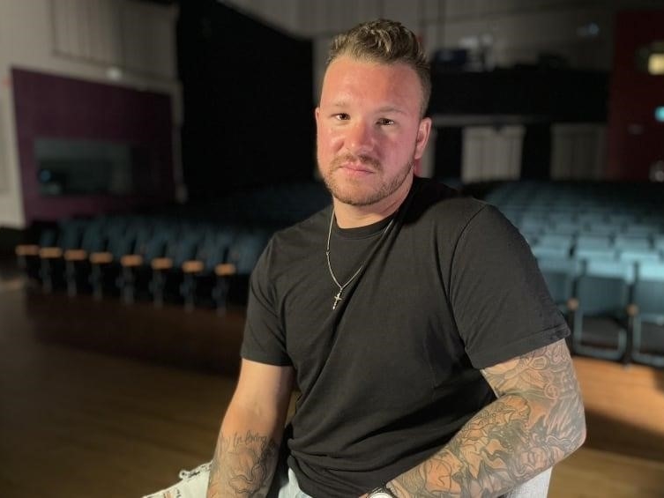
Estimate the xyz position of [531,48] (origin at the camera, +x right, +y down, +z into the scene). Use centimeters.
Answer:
(432, -434, 1147)

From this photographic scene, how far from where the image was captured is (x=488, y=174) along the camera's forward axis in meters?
12.4

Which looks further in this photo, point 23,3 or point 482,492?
point 23,3

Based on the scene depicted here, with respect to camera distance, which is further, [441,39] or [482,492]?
[441,39]

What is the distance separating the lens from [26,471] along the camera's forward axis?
200cm

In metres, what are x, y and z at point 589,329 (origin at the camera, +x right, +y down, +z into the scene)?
(1.83, 0.57, 3.77)

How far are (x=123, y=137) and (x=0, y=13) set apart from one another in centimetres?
269

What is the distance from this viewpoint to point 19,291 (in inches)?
211

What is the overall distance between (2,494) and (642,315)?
11.0 feet

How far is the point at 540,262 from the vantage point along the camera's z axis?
361 centimetres

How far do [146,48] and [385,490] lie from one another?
419 inches

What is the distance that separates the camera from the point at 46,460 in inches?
81.7

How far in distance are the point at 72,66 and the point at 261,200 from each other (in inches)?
150

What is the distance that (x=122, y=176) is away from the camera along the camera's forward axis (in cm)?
976

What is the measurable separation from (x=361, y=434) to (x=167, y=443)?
4.93 feet

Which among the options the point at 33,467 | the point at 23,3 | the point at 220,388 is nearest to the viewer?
the point at 33,467

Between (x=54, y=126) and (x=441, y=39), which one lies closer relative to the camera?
(x=54, y=126)

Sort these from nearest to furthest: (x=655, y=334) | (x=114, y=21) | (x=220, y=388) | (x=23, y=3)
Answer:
(x=220, y=388) < (x=655, y=334) < (x=23, y=3) < (x=114, y=21)

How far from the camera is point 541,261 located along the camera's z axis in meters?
3.64

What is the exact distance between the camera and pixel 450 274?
0.89 meters

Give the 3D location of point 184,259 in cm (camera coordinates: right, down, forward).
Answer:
(-136, 10, 487)

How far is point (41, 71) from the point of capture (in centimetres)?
819

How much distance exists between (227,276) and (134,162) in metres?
6.27
